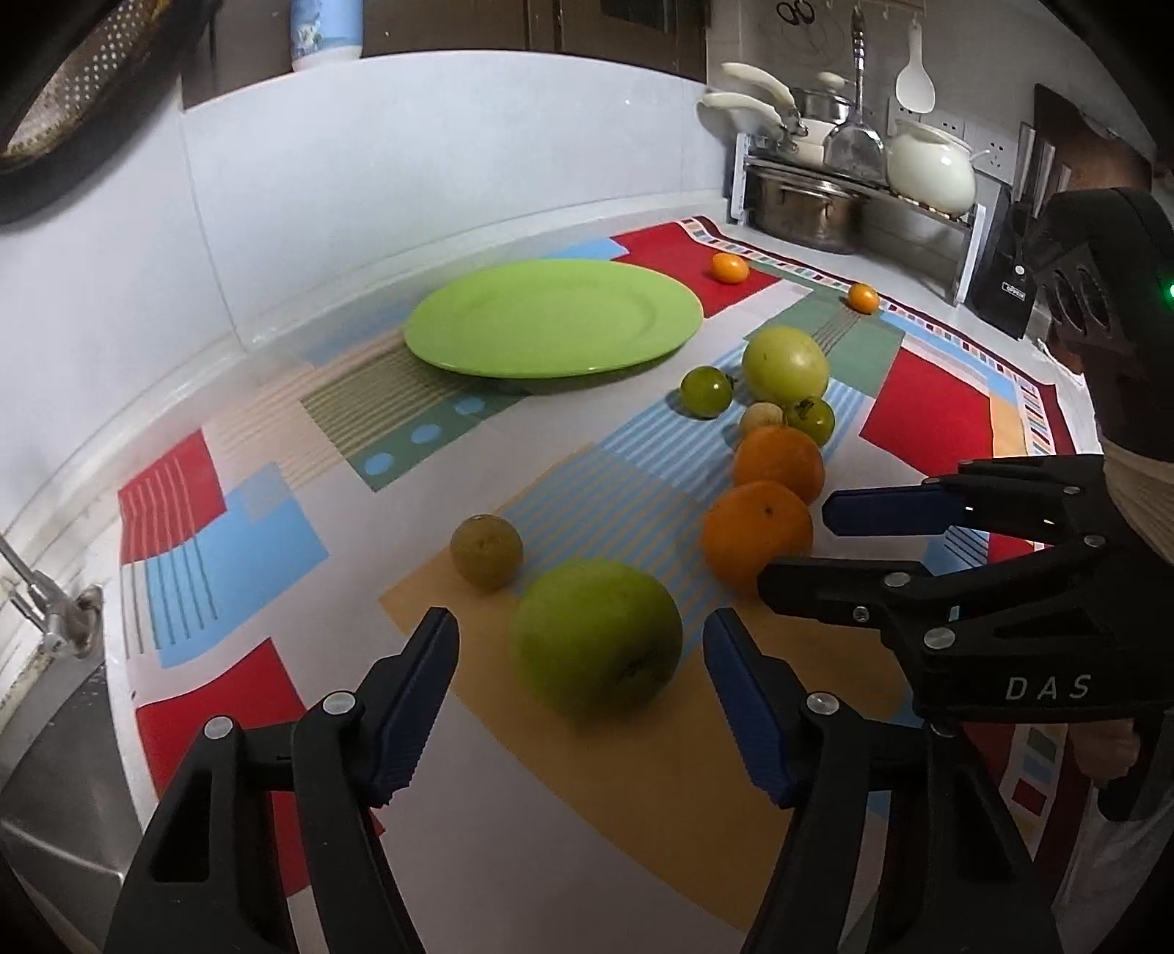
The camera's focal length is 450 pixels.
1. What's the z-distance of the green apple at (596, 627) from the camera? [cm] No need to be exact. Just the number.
11
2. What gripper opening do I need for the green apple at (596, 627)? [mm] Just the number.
47
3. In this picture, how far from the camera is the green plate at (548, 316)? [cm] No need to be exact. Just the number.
32
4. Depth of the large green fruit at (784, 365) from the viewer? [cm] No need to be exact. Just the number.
22
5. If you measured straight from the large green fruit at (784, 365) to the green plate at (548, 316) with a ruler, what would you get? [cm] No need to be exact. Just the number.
18
